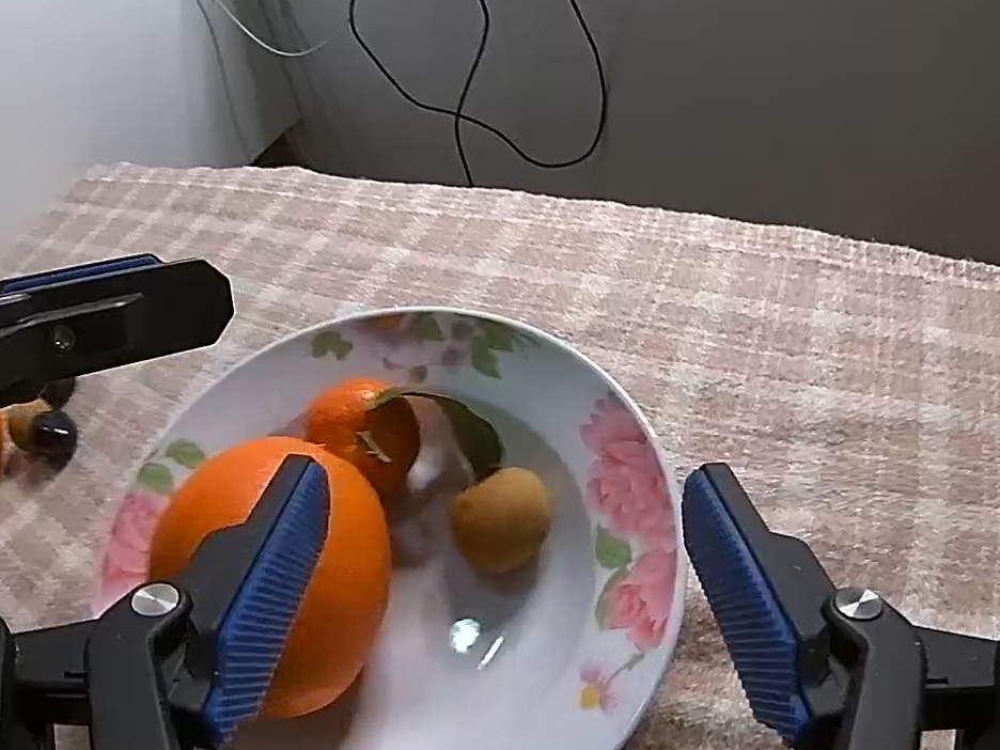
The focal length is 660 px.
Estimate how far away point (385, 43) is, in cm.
60.9
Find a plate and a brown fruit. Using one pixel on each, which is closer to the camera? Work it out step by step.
Plate: pixel (493, 700), depth ≈ 15.2 cm
Brown fruit: pixel (504, 516), depth ≈ 17.2 cm
Depths: 15.2 < 17.2
Closer: plate
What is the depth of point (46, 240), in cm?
40.5
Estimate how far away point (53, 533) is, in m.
0.22
